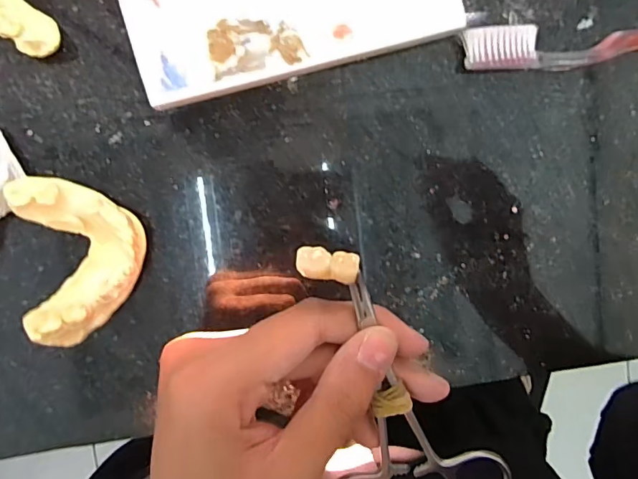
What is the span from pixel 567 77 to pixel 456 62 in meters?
0.060

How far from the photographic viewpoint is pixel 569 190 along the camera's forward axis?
0.838ft

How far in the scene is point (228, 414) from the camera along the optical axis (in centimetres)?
14.9

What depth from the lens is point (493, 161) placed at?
0.250 m

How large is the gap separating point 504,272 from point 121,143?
205 millimetres

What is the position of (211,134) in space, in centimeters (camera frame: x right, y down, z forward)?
(-5.2, -5.1, 23.4)

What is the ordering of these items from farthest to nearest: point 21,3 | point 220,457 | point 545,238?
point 545,238, point 21,3, point 220,457

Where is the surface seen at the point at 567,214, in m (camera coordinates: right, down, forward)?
(0.133, -0.013, 0.257)

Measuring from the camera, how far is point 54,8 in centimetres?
21.9

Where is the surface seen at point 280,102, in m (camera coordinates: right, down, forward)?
(-0.019, -0.067, 0.235)

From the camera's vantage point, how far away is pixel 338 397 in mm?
153

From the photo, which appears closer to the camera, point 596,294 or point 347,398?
point 347,398

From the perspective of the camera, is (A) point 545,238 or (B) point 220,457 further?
(A) point 545,238

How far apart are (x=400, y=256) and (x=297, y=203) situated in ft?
0.198

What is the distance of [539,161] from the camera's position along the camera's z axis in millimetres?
253

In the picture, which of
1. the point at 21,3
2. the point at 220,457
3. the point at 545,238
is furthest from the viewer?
the point at 545,238

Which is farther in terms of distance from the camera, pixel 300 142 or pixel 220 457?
pixel 300 142

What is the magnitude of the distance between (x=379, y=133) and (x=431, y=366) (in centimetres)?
12.6

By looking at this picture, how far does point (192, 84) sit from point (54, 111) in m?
0.066

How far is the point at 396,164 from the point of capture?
245 millimetres

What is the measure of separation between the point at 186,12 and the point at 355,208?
0.393ft

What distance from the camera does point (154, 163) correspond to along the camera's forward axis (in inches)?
9.15

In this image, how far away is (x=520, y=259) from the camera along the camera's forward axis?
0.845ft
